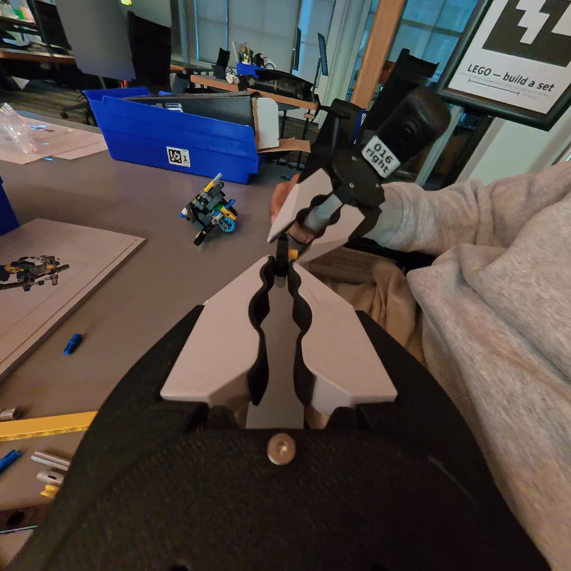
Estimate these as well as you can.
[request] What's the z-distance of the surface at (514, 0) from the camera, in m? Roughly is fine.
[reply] 0.44 metres
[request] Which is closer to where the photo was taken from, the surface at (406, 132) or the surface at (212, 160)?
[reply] the surface at (406, 132)
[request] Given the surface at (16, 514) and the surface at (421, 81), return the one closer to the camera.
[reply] the surface at (16, 514)
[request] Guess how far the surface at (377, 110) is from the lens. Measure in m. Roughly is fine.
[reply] 1.37 metres
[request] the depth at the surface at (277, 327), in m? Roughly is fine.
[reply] 0.23 metres
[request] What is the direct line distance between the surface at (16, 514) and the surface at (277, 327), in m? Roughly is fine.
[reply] 0.18 metres
